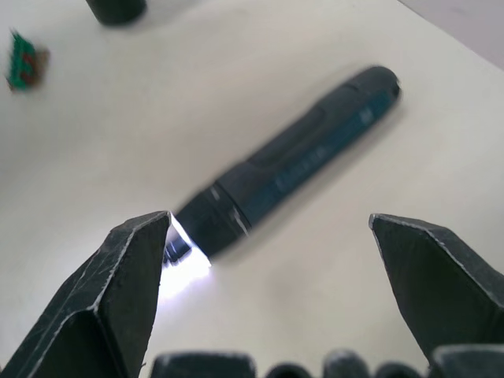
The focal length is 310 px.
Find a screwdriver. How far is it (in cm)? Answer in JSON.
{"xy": [223, 213], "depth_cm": 16.5}
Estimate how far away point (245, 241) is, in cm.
18.2
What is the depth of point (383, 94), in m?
0.200
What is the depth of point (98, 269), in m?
0.063
